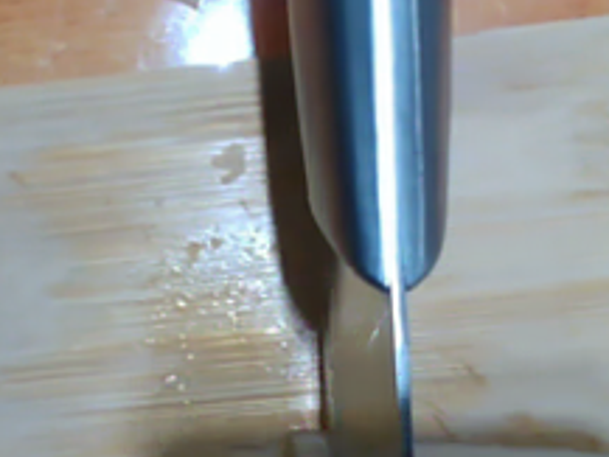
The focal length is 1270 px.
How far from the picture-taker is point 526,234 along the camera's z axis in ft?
0.890

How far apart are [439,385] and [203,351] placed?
0.050 metres

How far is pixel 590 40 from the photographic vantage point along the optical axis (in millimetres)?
272

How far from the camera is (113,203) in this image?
0.870ft

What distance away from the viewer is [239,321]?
0.875ft

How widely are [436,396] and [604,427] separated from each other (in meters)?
0.035

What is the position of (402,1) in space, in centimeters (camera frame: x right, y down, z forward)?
(1.3, -3.1, 17.8)

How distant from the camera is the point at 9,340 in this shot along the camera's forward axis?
262 mm

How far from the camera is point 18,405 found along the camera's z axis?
262 millimetres

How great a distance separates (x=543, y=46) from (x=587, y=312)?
5.6 cm

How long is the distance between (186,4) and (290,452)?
0.330 feet

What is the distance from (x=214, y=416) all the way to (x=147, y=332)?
23 millimetres

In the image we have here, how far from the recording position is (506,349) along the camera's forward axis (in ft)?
0.887

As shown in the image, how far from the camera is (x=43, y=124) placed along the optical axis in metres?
0.264

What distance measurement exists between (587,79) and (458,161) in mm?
31

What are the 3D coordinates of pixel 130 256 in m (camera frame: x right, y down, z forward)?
(-0.037, 0.006, 0.265)

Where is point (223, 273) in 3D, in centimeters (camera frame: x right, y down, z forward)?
(-1.7, 0.9, 26.7)

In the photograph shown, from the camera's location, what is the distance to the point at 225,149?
0.268m
